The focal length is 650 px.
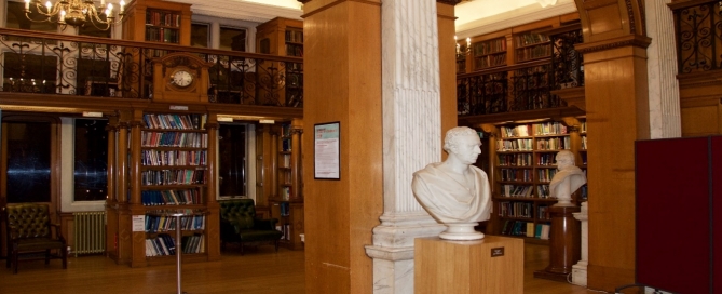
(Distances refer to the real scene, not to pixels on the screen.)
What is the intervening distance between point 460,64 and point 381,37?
10449 mm

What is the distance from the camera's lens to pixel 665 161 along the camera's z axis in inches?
195

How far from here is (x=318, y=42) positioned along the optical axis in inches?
182

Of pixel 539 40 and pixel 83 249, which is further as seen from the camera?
pixel 539 40

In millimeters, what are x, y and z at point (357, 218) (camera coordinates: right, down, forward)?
(-21, 473, 4277)

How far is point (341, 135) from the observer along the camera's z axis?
4.33 m

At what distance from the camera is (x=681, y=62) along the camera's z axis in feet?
23.8

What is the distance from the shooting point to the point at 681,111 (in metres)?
7.14

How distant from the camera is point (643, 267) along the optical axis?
5.13 m

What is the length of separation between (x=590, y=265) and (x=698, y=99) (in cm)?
213

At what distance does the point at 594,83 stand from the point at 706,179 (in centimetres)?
260

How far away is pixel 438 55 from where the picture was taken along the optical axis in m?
4.62

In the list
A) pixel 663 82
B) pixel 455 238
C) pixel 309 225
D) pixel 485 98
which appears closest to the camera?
pixel 455 238

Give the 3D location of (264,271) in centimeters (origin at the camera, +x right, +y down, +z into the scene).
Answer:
(-131, 169, 881)

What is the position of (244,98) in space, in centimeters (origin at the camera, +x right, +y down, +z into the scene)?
(-207, -85, 1152)

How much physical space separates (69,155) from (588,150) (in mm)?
8225

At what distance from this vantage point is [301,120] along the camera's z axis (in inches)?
435

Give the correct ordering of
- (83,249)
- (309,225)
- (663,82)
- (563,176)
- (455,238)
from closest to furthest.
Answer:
(455,238) → (309,225) → (663,82) → (563,176) → (83,249)

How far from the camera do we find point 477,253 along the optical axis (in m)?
3.64

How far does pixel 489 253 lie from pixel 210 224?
23.0 ft

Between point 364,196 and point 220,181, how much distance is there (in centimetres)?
830

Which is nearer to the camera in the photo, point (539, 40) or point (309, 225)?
point (309, 225)
